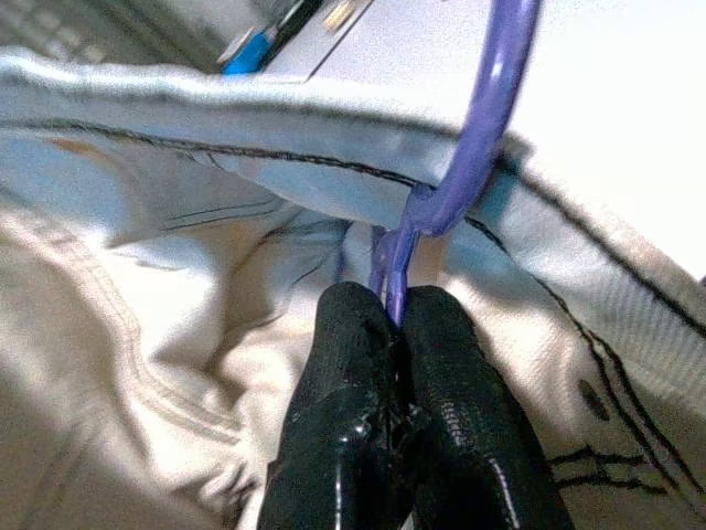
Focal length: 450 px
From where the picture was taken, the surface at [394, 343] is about 3 in away.
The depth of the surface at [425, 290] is 4 in.
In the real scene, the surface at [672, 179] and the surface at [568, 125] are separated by 3 in, point to point.
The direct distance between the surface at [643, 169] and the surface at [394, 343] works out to 6 in.
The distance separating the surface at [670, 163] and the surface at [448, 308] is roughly 6 in.
